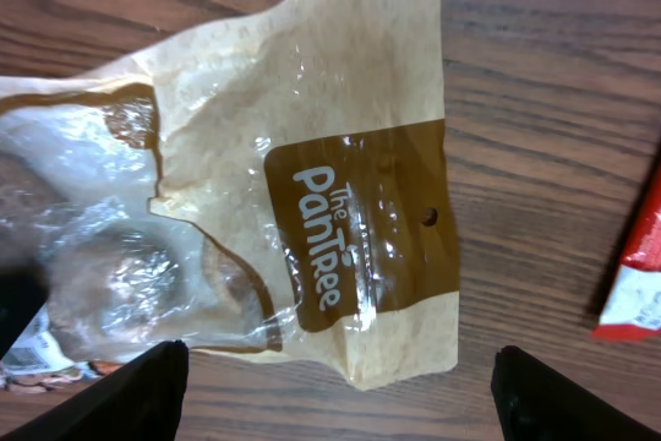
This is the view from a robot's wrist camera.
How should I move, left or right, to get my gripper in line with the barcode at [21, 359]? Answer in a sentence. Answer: To reach the barcode at [21, 359], the hand has to go left.
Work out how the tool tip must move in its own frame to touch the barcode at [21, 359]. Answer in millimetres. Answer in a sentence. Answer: Measured from the fingertips in the gripper's frame, the barcode at [21, 359] lies 138mm left, 53mm down and 55mm forward.
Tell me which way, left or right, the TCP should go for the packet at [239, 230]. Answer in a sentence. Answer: From the hand's current position, the packet at [239, 230] is to the left.
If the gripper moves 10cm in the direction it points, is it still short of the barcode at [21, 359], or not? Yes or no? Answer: no
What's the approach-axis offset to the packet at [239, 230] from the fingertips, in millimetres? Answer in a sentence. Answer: The fingertips would come level with the packet at [239, 230] after a forward move of 58mm.
